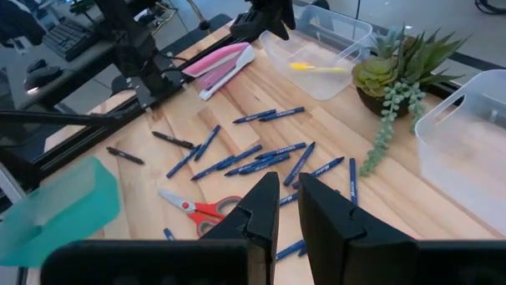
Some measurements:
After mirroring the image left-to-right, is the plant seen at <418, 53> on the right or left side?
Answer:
Left.
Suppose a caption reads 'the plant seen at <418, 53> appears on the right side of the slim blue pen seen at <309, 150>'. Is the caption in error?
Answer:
No.
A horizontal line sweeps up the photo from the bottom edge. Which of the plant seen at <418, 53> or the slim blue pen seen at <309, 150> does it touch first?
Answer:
The slim blue pen.
